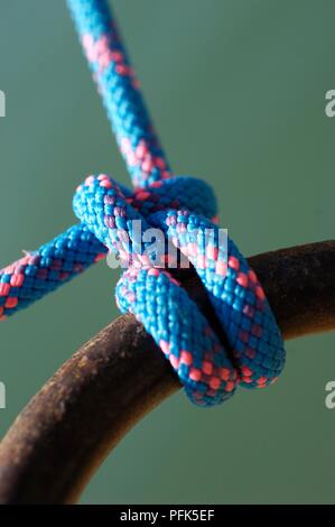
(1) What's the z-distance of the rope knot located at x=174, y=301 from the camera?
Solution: 24.5 cm
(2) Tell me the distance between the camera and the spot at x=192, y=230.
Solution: 26.0 cm
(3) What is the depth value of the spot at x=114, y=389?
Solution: 23.1 cm
